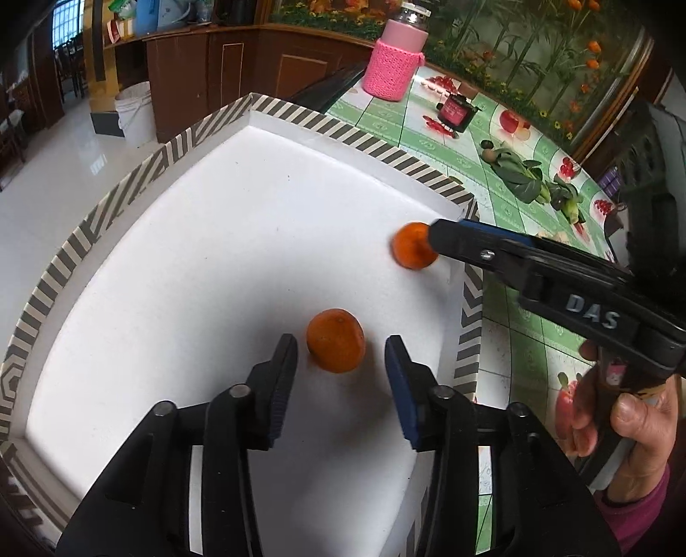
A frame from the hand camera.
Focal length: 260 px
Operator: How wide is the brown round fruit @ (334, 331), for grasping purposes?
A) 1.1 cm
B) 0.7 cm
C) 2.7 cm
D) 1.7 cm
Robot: C) 2.7 cm
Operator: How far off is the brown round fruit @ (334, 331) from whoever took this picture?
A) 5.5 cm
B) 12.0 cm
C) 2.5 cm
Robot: B) 12.0 cm
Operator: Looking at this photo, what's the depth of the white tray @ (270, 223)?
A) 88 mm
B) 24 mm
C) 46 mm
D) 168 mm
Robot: D) 168 mm
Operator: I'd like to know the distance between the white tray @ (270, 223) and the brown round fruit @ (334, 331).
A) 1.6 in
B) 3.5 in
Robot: B) 3.5 in
